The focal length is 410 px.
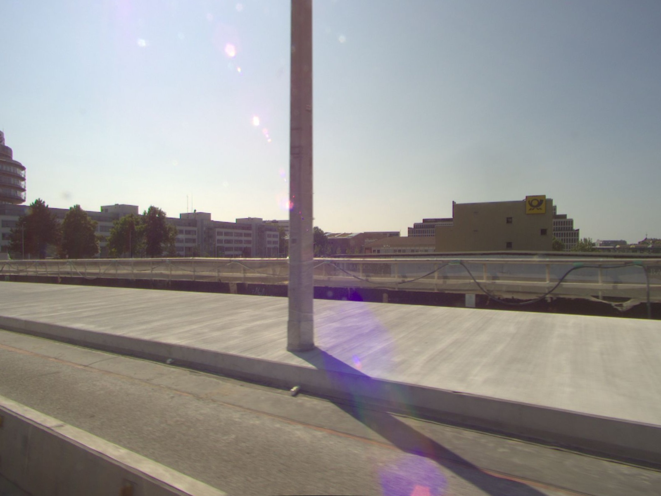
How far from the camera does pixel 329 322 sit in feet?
25.4

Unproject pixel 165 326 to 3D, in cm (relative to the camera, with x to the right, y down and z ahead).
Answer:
(-315, 143, 759)

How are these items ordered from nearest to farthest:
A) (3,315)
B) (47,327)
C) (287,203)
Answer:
(287,203)
(47,327)
(3,315)

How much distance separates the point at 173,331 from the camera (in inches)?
279

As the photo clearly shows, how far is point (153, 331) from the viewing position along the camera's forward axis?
7.08 meters

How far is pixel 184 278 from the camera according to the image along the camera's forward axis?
15.1 metres

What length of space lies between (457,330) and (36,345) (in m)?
7.59

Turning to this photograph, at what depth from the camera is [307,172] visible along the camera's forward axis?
222 inches

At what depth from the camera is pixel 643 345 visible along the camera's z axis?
5.77 m

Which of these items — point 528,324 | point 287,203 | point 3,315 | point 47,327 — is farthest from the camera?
point 3,315

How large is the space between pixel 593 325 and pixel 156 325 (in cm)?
788

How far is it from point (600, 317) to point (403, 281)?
4.27 m

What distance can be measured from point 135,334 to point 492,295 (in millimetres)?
7560

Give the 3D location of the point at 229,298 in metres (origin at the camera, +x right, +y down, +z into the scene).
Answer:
(-2.91, 1.40, 11.54)

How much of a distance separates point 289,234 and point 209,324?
324 centimetres

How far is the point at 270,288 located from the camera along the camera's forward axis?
12.9 metres

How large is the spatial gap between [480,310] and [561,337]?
2650mm

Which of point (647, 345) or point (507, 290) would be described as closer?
point (647, 345)

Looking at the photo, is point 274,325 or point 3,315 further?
point 3,315

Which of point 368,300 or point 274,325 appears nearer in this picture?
point 274,325

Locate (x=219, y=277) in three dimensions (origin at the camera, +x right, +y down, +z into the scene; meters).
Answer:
(-3.90, 1.00, 14.03)

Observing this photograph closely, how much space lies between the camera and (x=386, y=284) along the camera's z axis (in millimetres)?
10789

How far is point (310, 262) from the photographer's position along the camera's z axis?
5.65 metres
